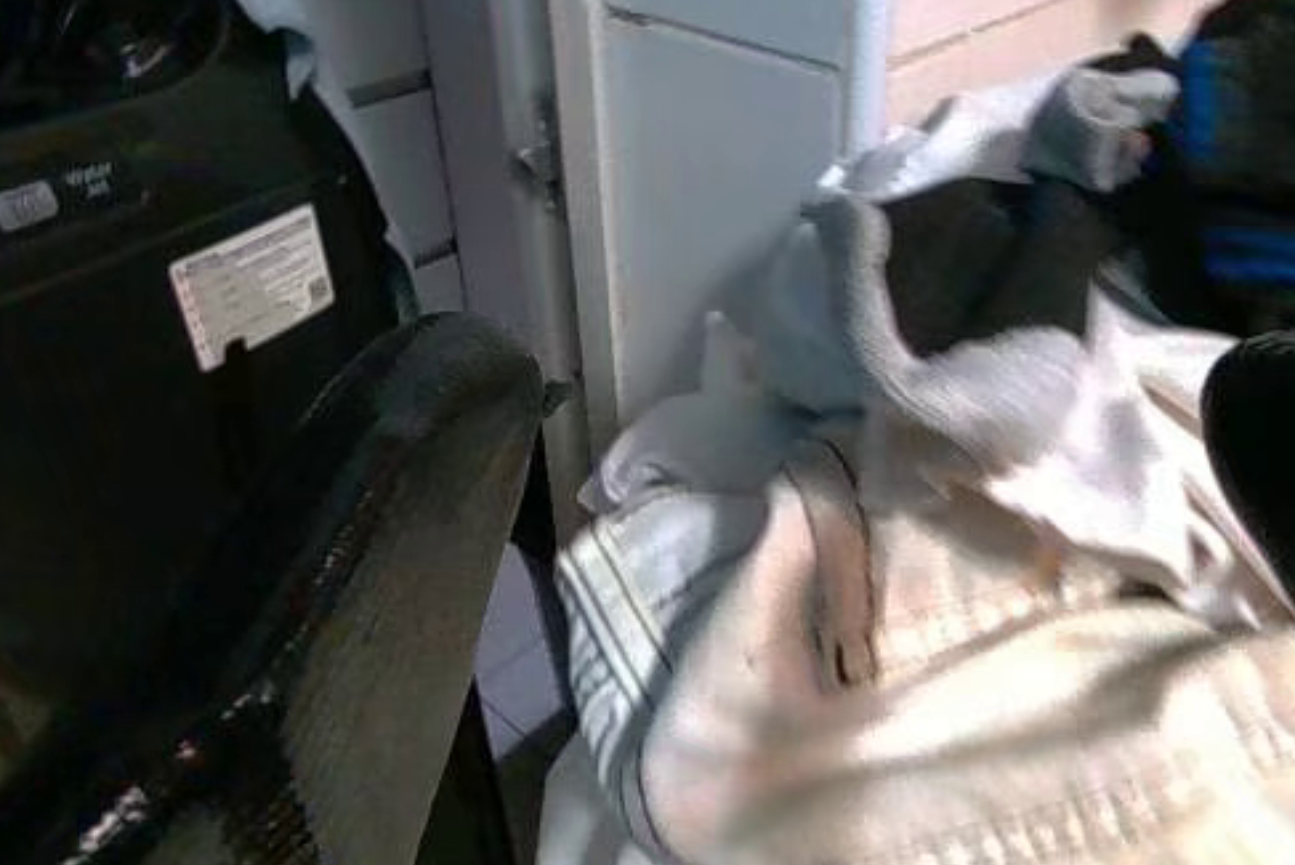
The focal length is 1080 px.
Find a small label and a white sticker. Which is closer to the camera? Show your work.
Small label: at (22, 206), depth ≈ 36.8 cm
White sticker: at (251, 286), depth ≈ 44.1 cm
Compare the depths: 36.8 < 44.1
Closer: small label
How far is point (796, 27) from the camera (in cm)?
38.6
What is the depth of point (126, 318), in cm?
40.3
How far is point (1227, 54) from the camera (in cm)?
21.5
